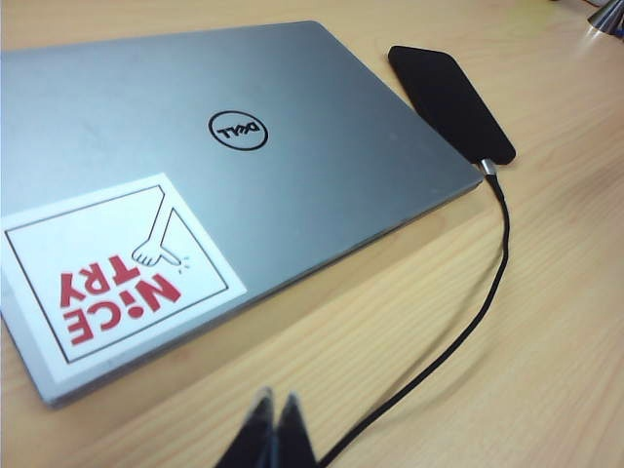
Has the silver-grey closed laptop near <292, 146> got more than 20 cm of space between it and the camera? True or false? true
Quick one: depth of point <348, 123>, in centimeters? 35
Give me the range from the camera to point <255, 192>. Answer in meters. 0.27
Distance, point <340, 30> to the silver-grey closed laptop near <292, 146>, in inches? 9
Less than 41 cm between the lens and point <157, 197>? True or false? true
